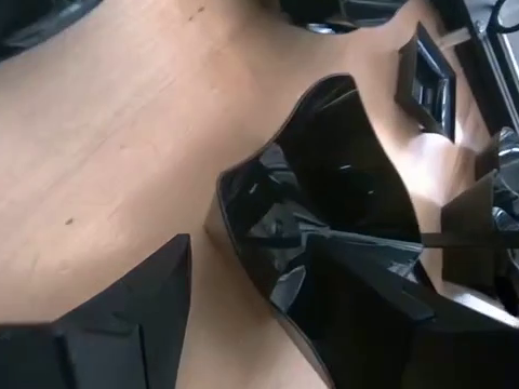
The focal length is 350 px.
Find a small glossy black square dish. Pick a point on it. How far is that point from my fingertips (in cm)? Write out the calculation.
Where the fingertips would meet: at (244, 254), depth ≈ 10.9 cm
Small glossy black square dish: at (425, 92), depth ≈ 23.8 cm
Forward = object depth − fingertip depth = 23.8 − 10.9 = 12.9 cm
Right of the fingertips ≈ 13.6 cm
Down from the fingertips ≈ -8.8 cm
Total distance = √(forward² + right² + down²) = √(12.9² + 13.6² + (-8.8)²) = 20.7 cm
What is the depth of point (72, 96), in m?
0.107
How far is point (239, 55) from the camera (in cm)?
15.2
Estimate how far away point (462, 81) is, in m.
0.318
